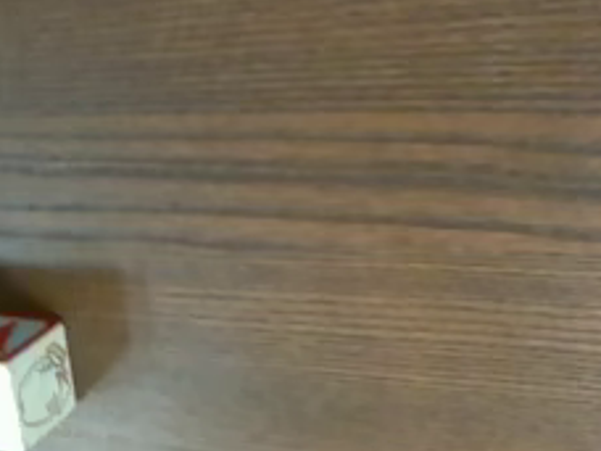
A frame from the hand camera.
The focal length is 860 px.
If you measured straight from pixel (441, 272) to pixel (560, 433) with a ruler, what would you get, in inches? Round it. 2 in
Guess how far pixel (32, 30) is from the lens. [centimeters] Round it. 23 cm
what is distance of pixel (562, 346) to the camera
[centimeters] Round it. 21 cm
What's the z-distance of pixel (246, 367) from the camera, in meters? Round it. 0.24 m
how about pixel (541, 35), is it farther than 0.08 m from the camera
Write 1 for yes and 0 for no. 1
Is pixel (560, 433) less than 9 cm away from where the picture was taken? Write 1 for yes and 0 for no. 0
